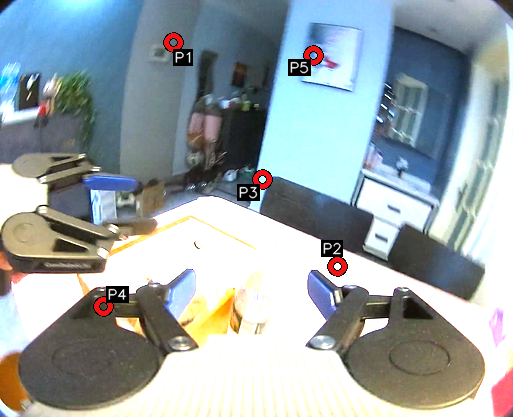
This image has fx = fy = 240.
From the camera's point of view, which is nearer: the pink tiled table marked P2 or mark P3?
The pink tiled table marked P2
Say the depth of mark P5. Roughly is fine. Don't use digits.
One hundred sixty-two centimetres
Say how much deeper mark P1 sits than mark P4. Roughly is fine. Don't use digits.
One hundred eighty-six centimetres
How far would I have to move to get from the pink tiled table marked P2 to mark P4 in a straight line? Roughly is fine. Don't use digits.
Sixty-eight centimetres
